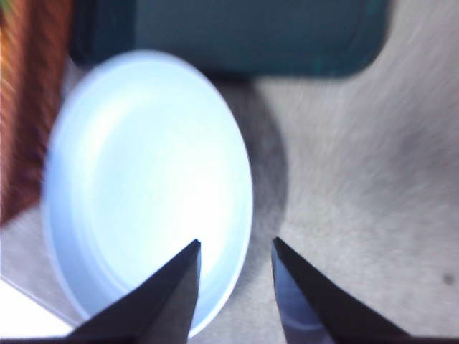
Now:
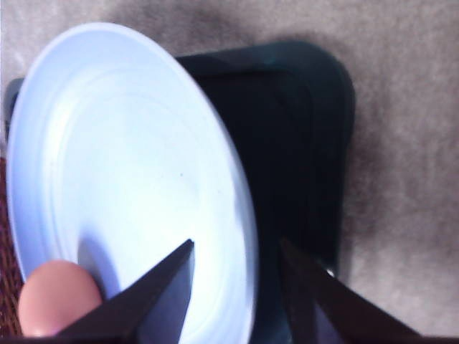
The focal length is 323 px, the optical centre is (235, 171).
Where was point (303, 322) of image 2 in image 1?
on the gripper
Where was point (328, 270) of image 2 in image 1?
on the gripper
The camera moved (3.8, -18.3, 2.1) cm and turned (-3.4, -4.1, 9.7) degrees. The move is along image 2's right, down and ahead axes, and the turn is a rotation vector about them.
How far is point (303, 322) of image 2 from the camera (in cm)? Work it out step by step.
In image 1: it moves with the camera, so can't triangulate
Depth ≈ 9.3 cm
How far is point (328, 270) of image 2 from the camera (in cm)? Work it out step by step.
In image 1: it moves with the camera, so can't triangulate
Depth ≈ 12.6 cm
